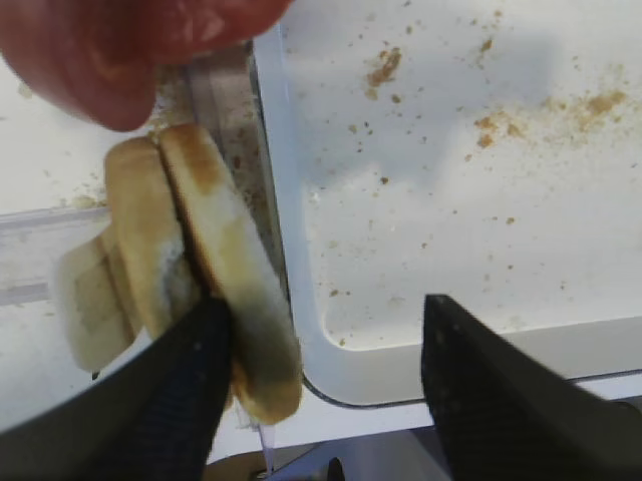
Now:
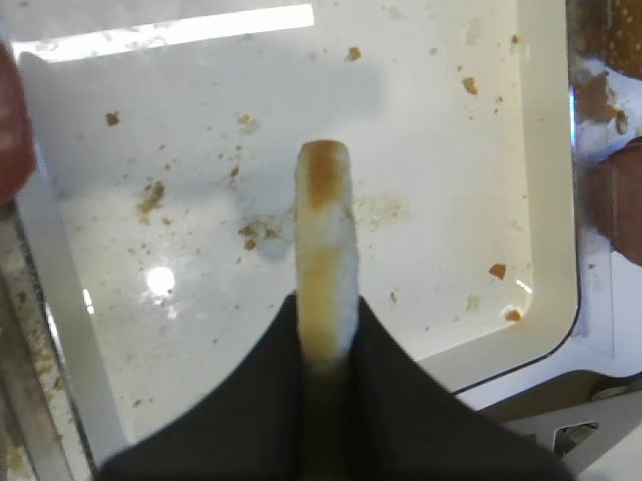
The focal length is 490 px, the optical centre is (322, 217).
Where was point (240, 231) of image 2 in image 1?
[477, 122]
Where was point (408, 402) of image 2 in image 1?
on the gripper
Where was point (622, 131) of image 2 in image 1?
out of view
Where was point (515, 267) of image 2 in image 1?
out of view
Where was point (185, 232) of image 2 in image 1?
[413, 115]
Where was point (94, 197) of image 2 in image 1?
[324, 60]
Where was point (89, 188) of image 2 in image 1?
[321, 49]
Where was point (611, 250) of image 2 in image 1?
out of view
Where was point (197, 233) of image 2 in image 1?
[426, 118]
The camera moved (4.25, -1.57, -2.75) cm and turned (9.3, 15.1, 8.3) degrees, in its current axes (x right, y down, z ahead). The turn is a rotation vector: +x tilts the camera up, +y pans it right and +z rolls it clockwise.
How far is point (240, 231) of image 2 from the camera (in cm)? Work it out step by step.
Same point in image 1: (477, 122)
Lens distortion: small
Corrected for the turn = (477, 122) rotated by (-9.3, -15.1, -8.3) degrees = (333, 194)
Parallax in x = 333 - 240 = 93 px
Pixels from centre = 333 - 322 = 11 px
Depth = (focal length * move right - pixels from centre * move ahead) / parallax = (490 * 4.25 - 11 * (-2.75)) / 93 = (2082.5 - (-30.25)) / 93 = 2112.75 / 93 = 22.7 cm
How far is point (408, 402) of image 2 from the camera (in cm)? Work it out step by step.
Same point in image 1: it moves with the camera, so can't triangulate
Depth ≈ 7.2 cm
